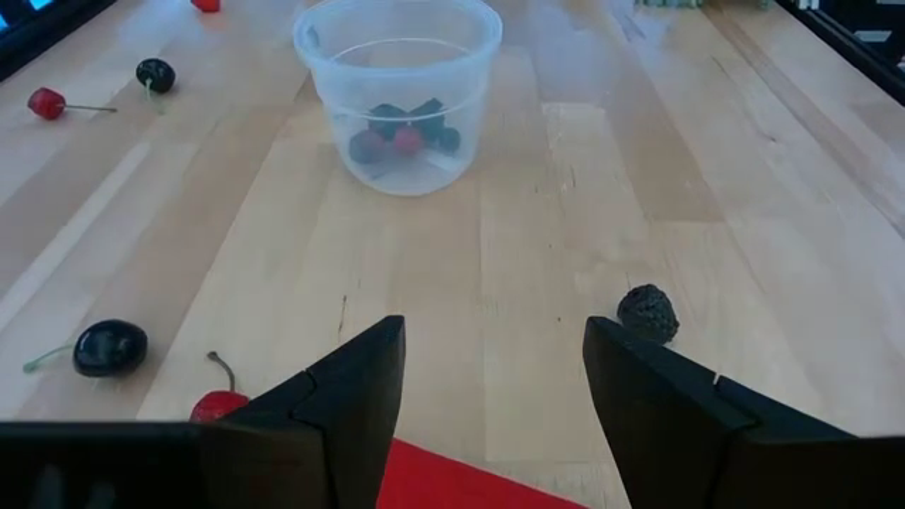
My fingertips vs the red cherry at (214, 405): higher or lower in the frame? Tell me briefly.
In the frame, the fingertips appear higher than the red cherry at (214, 405).
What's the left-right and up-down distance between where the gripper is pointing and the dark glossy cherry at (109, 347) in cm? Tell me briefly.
Shift it 14.9 cm to the left and 3.9 cm down.
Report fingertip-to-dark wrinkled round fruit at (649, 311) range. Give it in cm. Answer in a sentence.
The fingertips are 11.6 cm from the dark wrinkled round fruit at (649, 311).
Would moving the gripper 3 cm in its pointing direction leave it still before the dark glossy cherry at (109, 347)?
yes
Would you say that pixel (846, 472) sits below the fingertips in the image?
Yes.
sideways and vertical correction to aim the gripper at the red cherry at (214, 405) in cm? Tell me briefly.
Go 9.8 cm to the left and 5.0 cm down.
